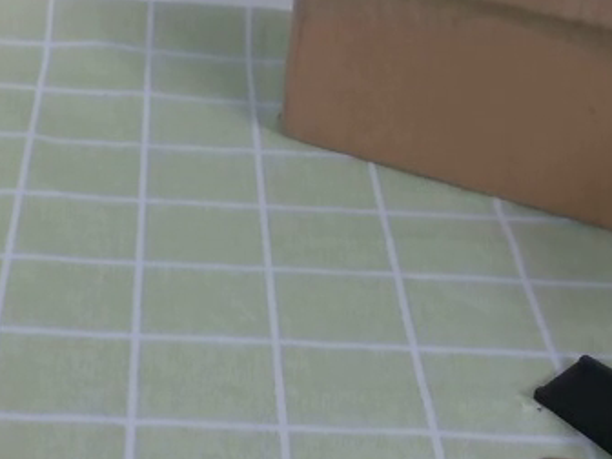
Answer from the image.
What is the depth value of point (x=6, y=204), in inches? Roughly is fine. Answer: 17 inches.
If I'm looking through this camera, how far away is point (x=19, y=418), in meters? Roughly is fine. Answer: 0.34 meters.
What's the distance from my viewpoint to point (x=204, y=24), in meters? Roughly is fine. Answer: 0.55 meters.
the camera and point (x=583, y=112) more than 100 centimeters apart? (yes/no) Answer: No.
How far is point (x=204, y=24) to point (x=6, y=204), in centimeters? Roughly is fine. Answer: 17 centimeters.
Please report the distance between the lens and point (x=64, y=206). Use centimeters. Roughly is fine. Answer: 43 centimeters.
